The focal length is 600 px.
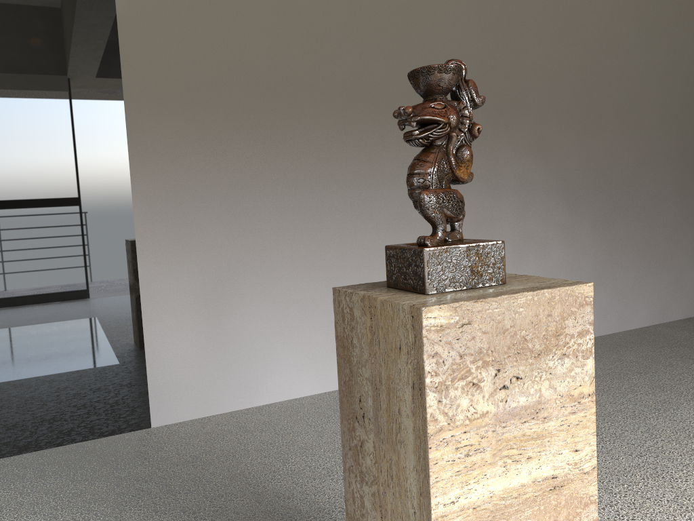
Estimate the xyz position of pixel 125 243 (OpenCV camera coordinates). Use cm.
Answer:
(-86, -4, 232)

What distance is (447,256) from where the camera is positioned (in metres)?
0.94

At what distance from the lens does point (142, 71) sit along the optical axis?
2321 mm

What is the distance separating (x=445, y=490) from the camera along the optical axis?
848 mm

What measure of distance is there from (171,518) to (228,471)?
0.98ft

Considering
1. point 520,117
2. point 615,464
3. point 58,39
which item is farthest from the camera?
point 520,117

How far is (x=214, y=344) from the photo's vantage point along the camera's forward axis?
8.19 ft

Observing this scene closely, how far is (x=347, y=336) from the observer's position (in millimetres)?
1036

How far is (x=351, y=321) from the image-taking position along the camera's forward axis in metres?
1.02

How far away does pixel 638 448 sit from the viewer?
1962 millimetres

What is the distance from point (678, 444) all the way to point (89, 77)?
2.43 m

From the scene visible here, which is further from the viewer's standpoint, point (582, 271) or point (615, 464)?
point (582, 271)

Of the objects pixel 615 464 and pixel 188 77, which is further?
pixel 188 77

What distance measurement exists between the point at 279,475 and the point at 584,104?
2.62m

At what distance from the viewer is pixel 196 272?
2.45m

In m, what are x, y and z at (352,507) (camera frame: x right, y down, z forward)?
(0.01, 0.45, 1.08)

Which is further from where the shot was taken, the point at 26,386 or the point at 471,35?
the point at 471,35

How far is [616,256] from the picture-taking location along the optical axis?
11.6ft

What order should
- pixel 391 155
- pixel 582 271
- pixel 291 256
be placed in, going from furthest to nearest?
pixel 582 271
pixel 391 155
pixel 291 256

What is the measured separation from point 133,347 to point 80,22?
1235 mm

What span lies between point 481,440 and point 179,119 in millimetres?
1922

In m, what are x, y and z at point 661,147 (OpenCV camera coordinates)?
(1.91, -0.65, 3.66)

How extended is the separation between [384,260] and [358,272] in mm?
146
